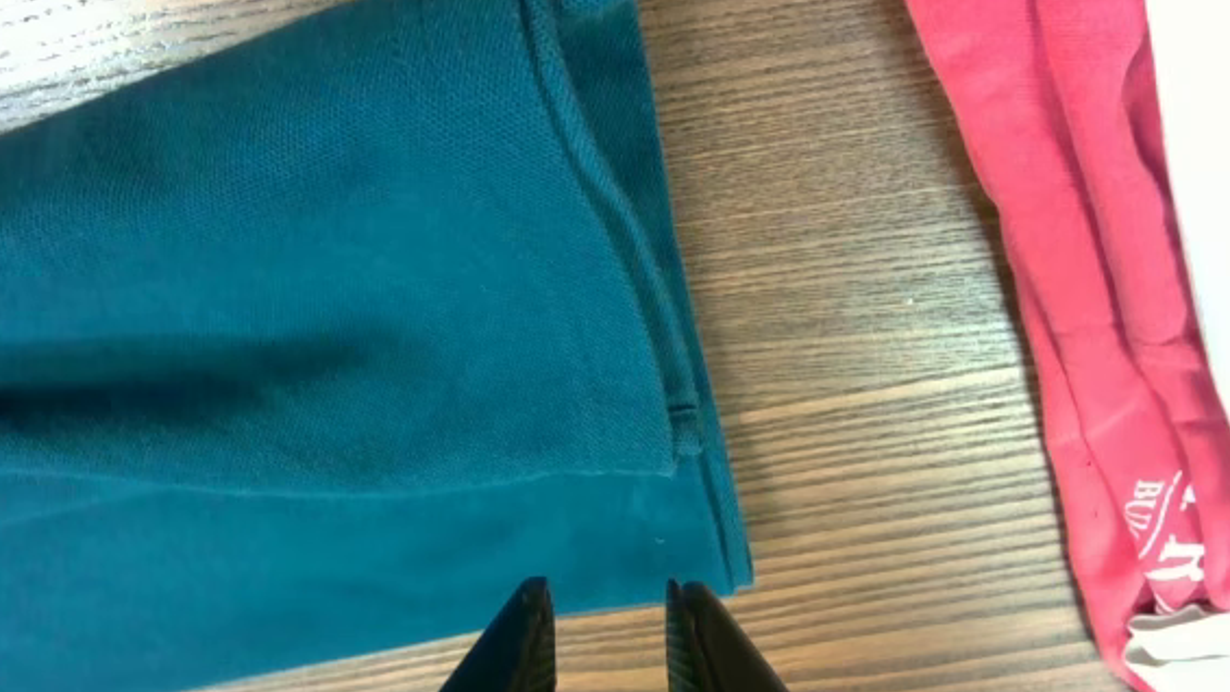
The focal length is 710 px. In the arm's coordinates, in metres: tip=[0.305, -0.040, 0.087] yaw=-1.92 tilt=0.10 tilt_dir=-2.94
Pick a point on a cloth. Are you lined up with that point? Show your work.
Cloth: pixel (325, 408)
Spot straight below the gripper: (609, 333)
Error right in the image ≈ -0.070 m
Error up in the image ≈ -0.020 m
Image right, in the arm's axes = (cos(yaw), sin(yaw)) = (cos(-1.92), sin(-1.92)) = (-0.342, -0.940)
Image up, in the arm's axes = (-sin(yaw), cos(yaw)) = (0.940, -0.342)
Move = error right · image right + error up · image up = -0.070 · (-0.342, -0.940) + (-0.020) · (0.940, -0.342) = (0.005, 0.073) m
Goal = tip + move = (0.305, -0.040) + (0.005, 0.073) = (0.310, 0.033) m
Length of the move = √(0.005² + 0.073²) = 0.073 m
Lined up (within 0.02 m)? 0.073 ≥ 0.02, so no
